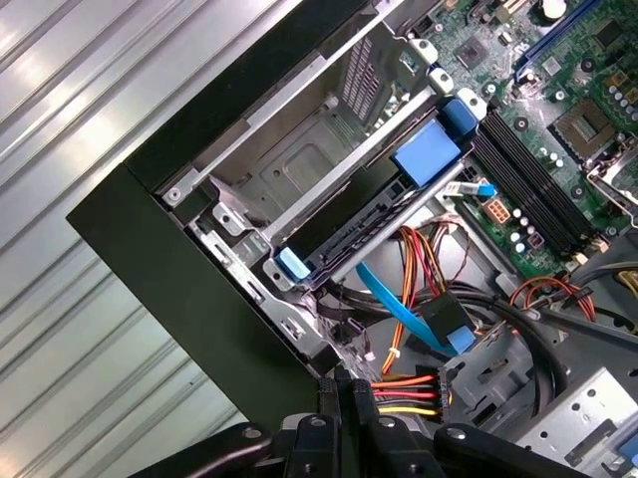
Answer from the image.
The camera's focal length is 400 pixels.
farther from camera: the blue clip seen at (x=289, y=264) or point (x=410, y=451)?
the blue clip seen at (x=289, y=264)
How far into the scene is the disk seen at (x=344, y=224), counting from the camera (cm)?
about 19.1 cm
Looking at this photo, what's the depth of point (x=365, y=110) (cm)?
about 29.8 cm
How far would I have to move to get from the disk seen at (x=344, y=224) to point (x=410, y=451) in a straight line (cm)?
about 11.6 cm
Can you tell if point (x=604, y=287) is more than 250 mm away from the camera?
yes
